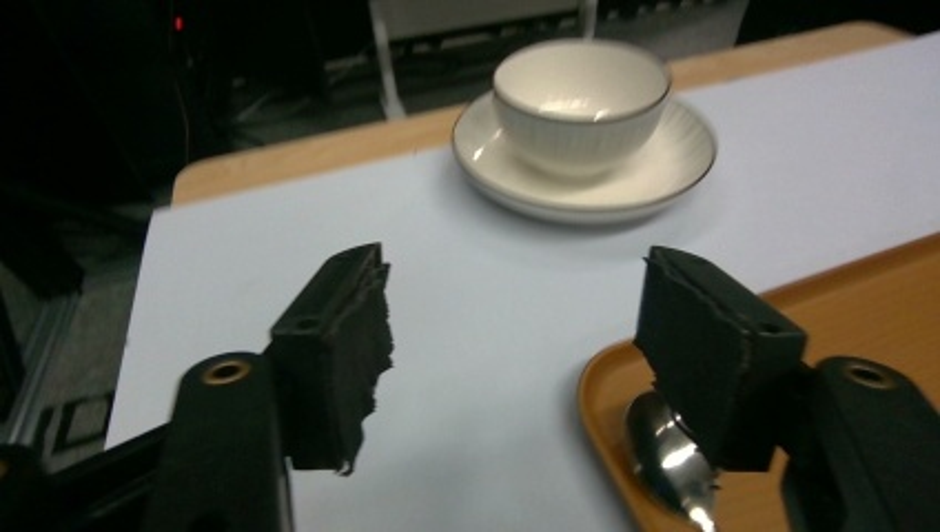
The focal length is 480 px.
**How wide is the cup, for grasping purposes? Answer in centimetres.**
9.9 cm

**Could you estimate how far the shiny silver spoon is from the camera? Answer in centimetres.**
18.1 cm

